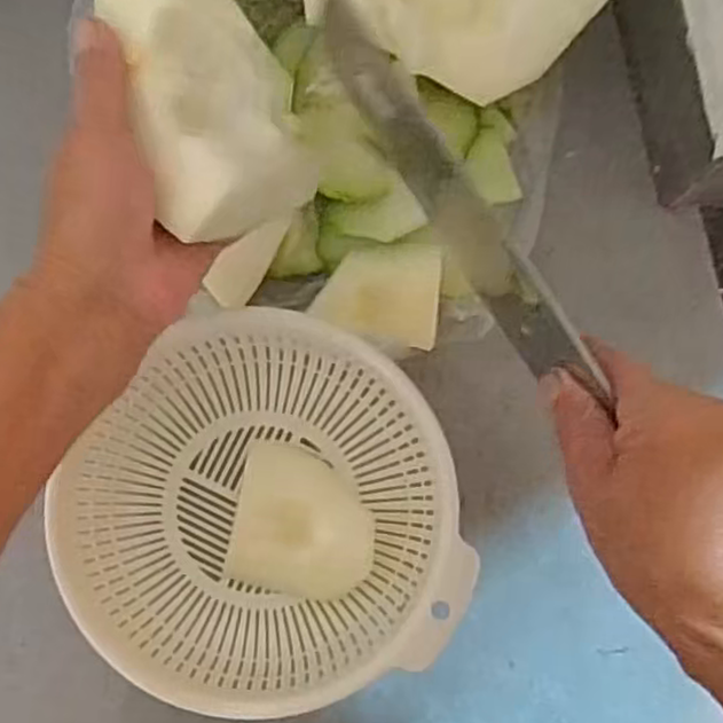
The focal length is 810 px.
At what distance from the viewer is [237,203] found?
0.37 m

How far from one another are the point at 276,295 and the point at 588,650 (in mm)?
282

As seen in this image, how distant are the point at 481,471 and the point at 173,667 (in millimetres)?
215

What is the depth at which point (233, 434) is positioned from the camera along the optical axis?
1.615ft

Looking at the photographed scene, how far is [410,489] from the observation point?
480 mm

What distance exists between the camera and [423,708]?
47.4cm

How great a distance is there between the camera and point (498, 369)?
49.5 centimetres

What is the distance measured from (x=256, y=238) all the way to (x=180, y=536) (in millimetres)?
183

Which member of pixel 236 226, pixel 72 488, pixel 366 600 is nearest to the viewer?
pixel 236 226

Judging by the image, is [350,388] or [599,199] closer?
[350,388]

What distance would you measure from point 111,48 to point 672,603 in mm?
314

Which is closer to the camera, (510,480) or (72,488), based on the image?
(72,488)

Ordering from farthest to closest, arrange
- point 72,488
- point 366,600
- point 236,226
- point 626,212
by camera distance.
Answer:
point 626,212 → point 366,600 → point 72,488 → point 236,226

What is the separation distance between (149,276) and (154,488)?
18.1 centimetres

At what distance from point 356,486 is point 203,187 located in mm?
212

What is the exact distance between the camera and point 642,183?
1.776ft

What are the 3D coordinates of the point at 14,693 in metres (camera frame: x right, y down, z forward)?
(-0.216, 0.206, 0.461)

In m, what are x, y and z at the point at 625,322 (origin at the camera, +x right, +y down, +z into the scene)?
(0.162, -0.020, 0.546)

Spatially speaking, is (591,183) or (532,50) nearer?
(532,50)

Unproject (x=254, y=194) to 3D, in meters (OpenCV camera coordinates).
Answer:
(-0.049, -0.072, 0.372)

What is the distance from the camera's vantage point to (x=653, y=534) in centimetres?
31.1

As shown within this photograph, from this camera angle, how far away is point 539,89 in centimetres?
52.1

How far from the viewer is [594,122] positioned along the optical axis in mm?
549
